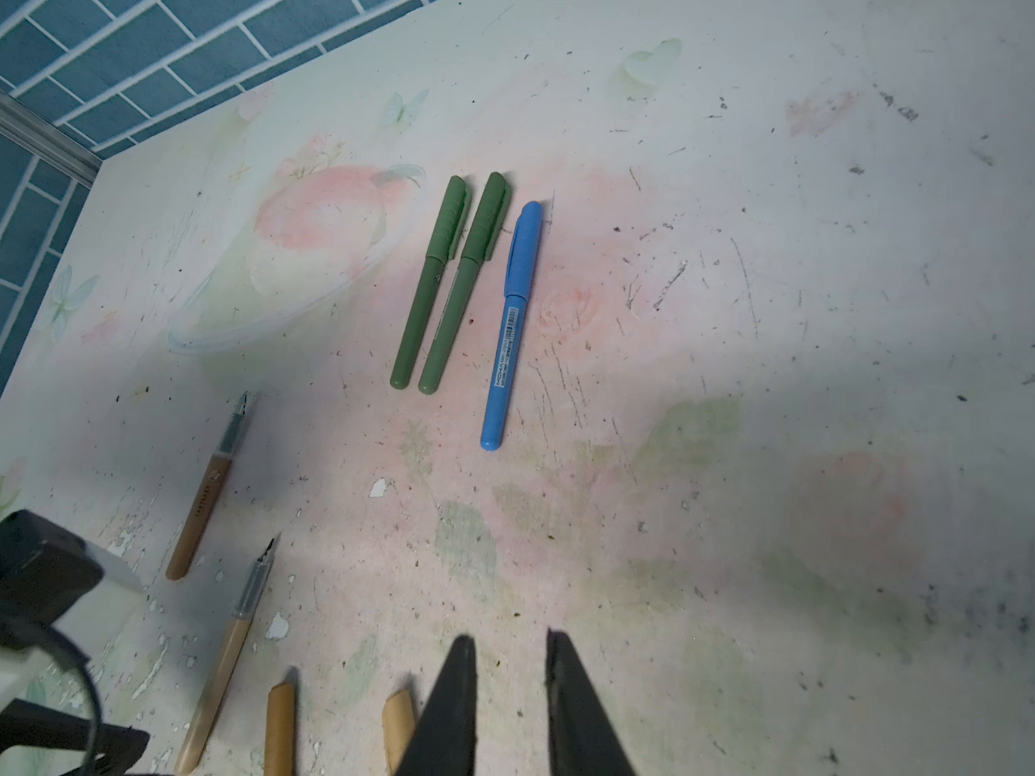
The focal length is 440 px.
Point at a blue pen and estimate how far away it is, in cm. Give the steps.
Location: (521, 262)
Edge pixels: (488, 449), (532, 201)
Apparent size = √((532 - 488)² + (449 - 201)²) = 252 px
True size ≈ 13.9 cm
Distance = focal length × true size / apparent size = 440 × 13.9 / 252 = 24.3 cm
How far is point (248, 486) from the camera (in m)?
0.297
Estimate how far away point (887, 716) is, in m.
0.144
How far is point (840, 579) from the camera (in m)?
0.160
